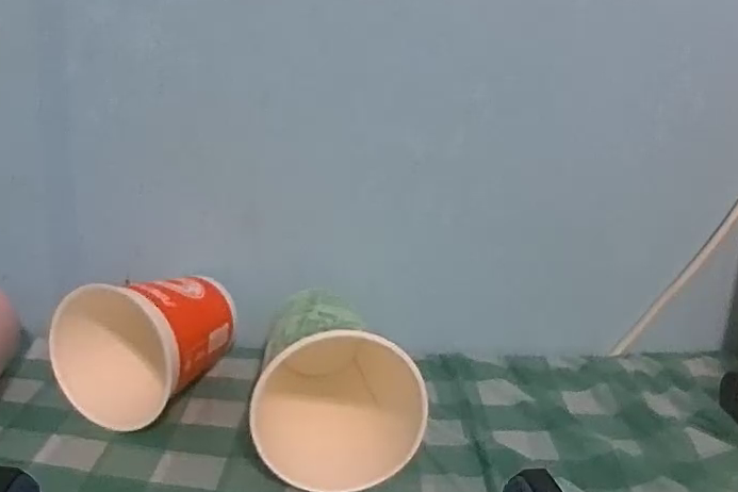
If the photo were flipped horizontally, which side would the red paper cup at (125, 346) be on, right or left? right
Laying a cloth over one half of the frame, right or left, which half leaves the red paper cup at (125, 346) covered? left
